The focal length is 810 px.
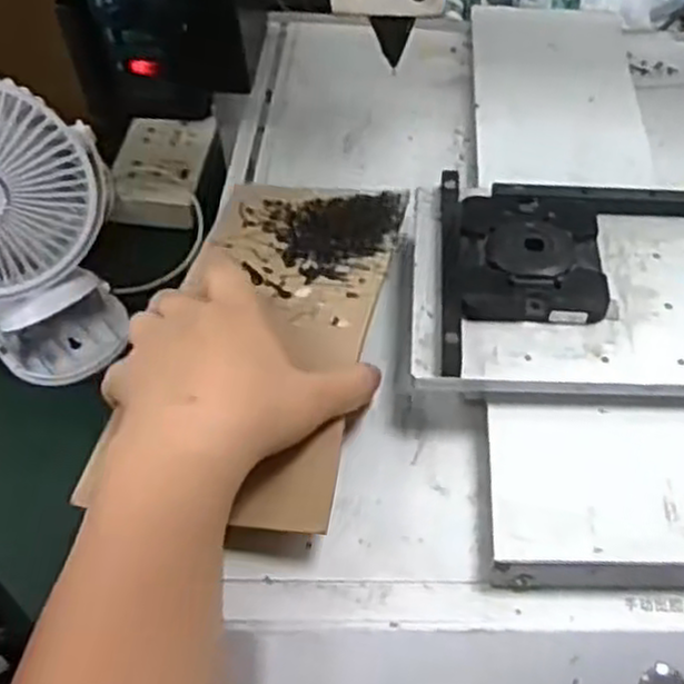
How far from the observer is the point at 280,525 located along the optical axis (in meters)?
0.372

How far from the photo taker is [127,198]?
0.757 m

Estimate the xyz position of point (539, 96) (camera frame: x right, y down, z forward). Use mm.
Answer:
(147, -177, 584)

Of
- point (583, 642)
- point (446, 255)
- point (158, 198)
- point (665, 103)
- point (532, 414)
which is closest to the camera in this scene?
point (583, 642)

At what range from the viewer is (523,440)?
1.294 ft

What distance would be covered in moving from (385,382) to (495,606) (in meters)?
0.142

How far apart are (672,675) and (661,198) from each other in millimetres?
271

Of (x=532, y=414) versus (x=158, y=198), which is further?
(x=158, y=198)

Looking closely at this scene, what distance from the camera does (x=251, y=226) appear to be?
52.3 centimetres

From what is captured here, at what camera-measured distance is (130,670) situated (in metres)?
0.311

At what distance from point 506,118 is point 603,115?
70 mm

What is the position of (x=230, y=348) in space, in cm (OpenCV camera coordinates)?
(-4.6, 0.4, 37.1)

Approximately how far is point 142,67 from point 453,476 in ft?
1.276

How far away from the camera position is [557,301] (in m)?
0.418

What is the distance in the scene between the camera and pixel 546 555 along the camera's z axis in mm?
353

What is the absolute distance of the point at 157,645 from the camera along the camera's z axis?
31.7 cm

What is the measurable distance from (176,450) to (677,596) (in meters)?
0.236

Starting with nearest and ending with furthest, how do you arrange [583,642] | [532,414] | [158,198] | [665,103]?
[583,642] < [532,414] < [665,103] < [158,198]

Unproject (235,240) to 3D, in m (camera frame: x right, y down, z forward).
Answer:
(-0.060, -0.060, 0.514)

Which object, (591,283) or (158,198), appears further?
(158,198)

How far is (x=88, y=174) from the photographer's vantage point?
0.613m

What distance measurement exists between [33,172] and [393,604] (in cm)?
40.2

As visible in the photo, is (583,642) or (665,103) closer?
(583,642)
